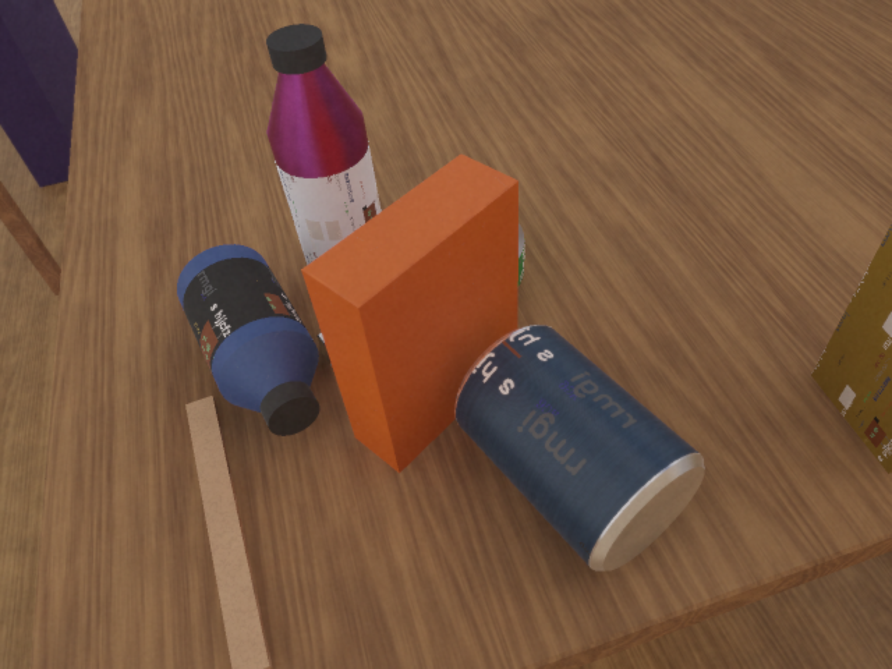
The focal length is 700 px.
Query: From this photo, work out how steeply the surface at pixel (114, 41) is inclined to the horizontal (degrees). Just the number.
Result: 0
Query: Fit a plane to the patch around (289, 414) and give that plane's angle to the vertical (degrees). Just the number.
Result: 0
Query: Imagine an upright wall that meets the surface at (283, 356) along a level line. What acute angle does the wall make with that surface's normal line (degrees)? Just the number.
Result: 42
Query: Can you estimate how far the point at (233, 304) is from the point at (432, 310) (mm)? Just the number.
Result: 137
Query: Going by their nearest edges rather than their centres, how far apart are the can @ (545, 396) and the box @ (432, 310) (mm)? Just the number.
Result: 13
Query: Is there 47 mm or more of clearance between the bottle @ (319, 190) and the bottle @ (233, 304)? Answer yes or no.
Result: no
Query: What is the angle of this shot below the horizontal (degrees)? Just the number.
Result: 49
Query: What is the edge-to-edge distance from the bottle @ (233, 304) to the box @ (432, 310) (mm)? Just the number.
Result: 16
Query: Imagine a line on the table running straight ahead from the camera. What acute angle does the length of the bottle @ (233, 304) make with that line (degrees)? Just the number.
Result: 25
